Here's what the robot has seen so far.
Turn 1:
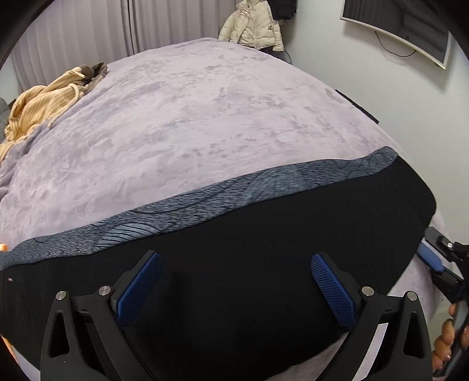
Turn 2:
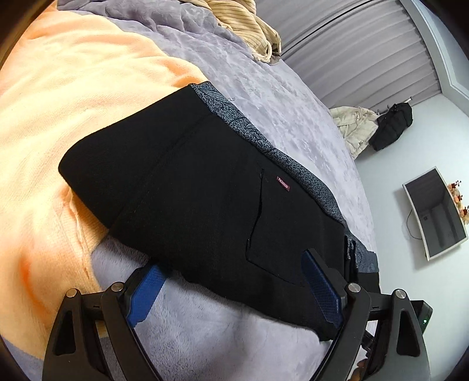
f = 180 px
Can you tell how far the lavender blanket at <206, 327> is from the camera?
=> approximately 0.092 meters
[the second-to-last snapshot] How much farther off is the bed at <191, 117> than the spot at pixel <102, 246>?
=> approximately 0.135 meters
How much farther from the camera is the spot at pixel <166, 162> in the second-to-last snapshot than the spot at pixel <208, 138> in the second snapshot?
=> 0.068 meters
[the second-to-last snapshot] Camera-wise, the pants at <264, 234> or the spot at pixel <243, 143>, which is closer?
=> the pants at <264, 234>
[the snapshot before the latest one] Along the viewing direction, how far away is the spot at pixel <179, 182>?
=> approximately 0.197 meters
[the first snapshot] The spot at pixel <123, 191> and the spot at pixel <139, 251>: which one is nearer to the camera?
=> the spot at pixel <139, 251>
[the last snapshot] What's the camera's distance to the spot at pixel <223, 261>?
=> approximately 0.111 meters
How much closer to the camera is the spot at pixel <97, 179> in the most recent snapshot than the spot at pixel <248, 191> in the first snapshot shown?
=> 0.092 meters
